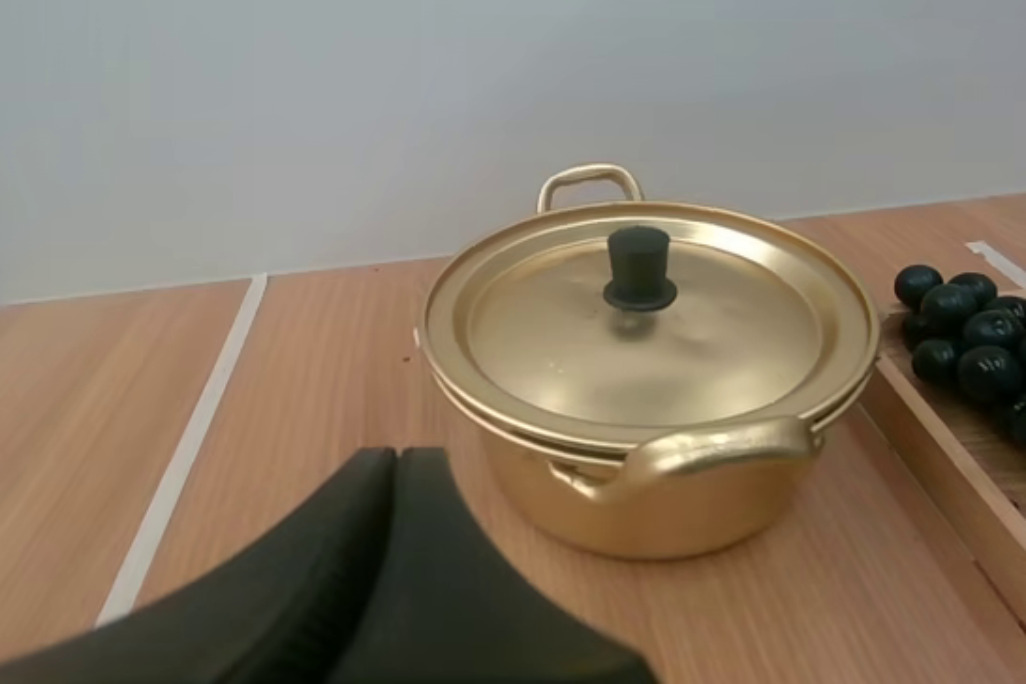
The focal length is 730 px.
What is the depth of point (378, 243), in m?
0.496
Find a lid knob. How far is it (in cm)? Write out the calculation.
Position in the image: (641, 267)
Endpoints: (638, 226), (638, 310)
Size in pixels = 310 - 226 = 84 px
Actual size ≈ 3.2 cm
Distance = focal length * actual size / size in pixels = 730 * 3.2 / 84 = 27.8 cm
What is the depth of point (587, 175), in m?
0.363
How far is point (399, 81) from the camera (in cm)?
43.9
